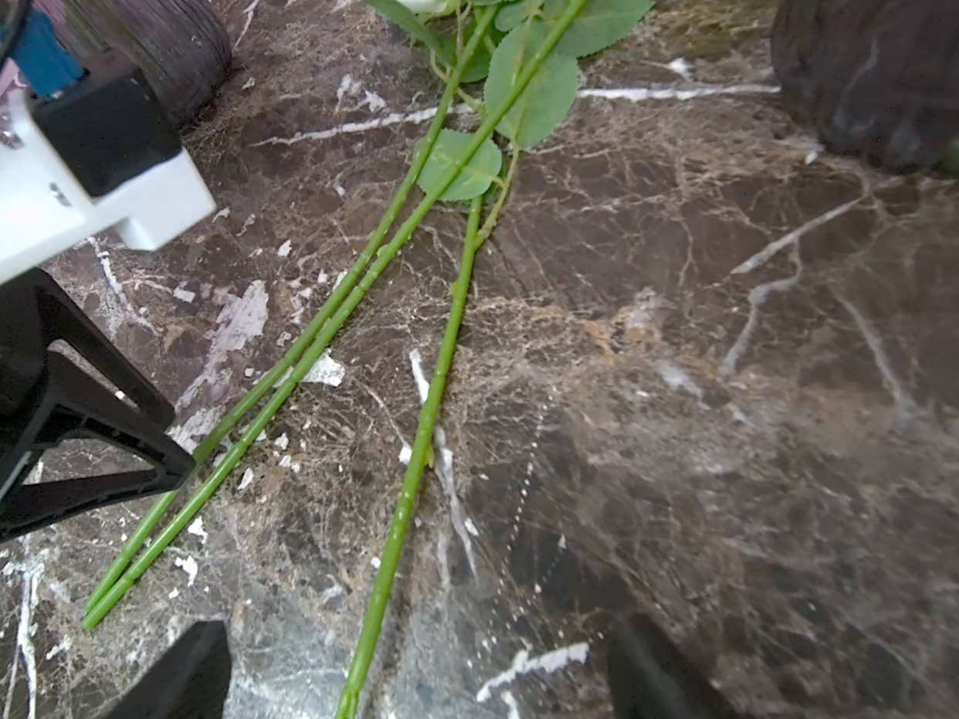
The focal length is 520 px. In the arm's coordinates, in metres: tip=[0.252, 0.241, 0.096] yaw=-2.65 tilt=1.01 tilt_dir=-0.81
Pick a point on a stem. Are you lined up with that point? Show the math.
Stem: at (370, 634)
Where the gripper would land if lowered straight down: (518, 651)
Offset right in the image: about -0.046 m
Offset up in the image: about 0.004 m
Image right, in the arm's axes = (cos(yaw), sin(yaw)) = (cos(-2.65), sin(-2.65)) = (-0.882, -0.472)
Image up, in the arm's axes = (-sin(yaw), cos(yaw)) = (0.472, -0.882)
Move = offset right * image right + offset up * image up = -0.046 * (-0.882, -0.472) + 0.004 * (0.472, -0.882) = (0.042, 0.018) m
New position = tip + move = (0.252, 0.241) + (0.042, 0.018) = (0.294, 0.259) m
Distance to move = sqrt(0.042^2 + 0.018^2) = 0.046 m
Lined up (within 0.02 m)? 0.046 >= 0.02, so no
